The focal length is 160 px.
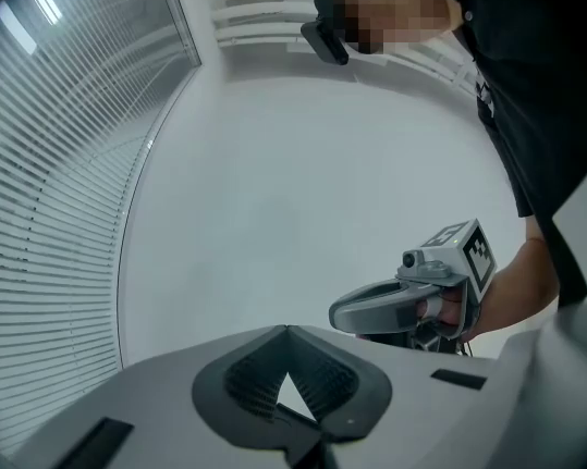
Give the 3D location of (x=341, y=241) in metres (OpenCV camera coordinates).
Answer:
(0.206, 0.027, 0.691)

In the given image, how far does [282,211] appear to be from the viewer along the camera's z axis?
71.6cm

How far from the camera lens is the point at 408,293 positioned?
0.149 meters

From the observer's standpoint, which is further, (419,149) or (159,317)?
(419,149)

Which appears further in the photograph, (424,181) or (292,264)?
(424,181)

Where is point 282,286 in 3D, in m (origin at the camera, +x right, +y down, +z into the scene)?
(-0.043, 0.208, 0.631)

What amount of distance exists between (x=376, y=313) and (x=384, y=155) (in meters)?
0.986

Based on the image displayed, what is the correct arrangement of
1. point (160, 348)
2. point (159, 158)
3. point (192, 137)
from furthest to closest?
1. point (192, 137)
2. point (159, 158)
3. point (160, 348)

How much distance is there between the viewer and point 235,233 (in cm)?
67.8

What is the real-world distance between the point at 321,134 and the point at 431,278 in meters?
0.932

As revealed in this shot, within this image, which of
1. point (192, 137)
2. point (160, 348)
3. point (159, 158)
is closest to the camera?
point (160, 348)

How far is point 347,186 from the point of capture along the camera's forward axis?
0.765m

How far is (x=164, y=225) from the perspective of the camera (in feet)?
1.981

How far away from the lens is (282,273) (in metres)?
0.645

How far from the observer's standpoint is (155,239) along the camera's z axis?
546 millimetres

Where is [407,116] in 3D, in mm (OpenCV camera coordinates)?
(868, -910, 967)

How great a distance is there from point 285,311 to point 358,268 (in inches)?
13.92

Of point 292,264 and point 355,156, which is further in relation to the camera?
point 355,156

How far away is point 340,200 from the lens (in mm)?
742

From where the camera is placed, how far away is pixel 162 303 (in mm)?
530

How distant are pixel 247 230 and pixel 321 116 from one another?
82.7cm

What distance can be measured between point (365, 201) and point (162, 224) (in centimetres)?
92.0

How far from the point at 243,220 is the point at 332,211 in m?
0.396
